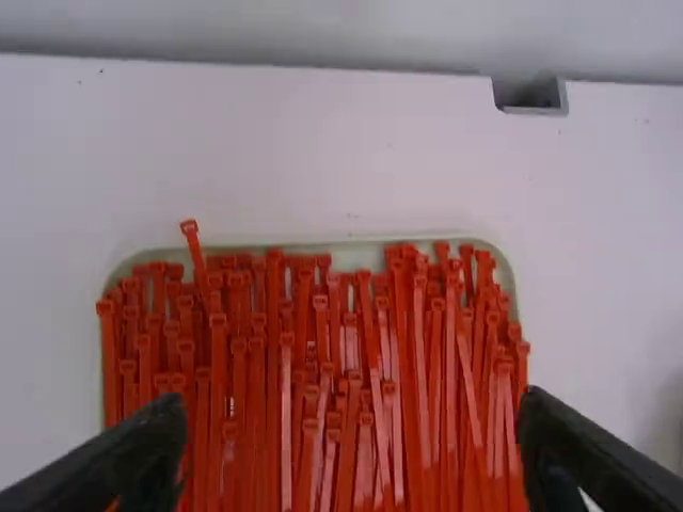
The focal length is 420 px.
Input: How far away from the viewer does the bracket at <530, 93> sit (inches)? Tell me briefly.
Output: Estimated at 13.9 inches.
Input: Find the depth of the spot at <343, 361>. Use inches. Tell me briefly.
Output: I'd say 10.3 inches.
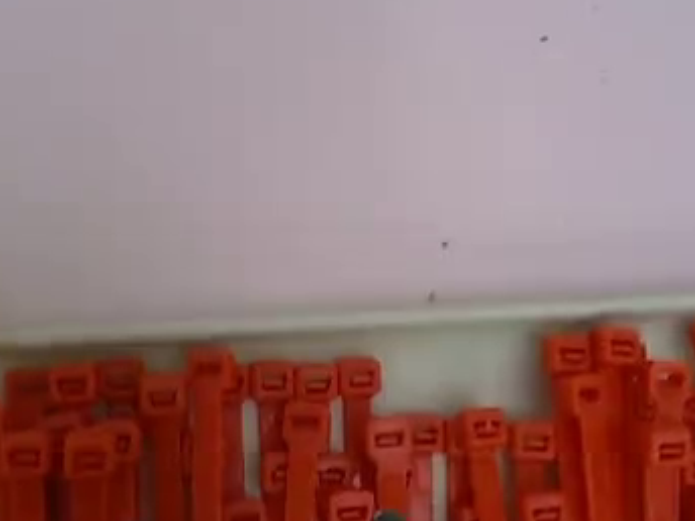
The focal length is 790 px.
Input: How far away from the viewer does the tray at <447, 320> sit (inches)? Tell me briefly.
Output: Estimated at 6.8 inches.
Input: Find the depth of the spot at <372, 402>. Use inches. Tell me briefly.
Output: I'd say 6.8 inches.
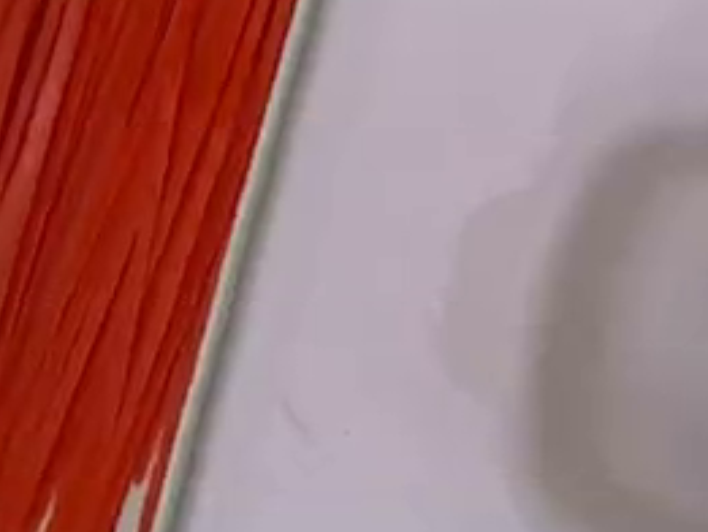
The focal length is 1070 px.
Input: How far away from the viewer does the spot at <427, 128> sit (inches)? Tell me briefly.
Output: Estimated at 14.1 inches.
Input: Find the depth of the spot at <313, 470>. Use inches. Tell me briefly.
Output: I'd say 14.2 inches.
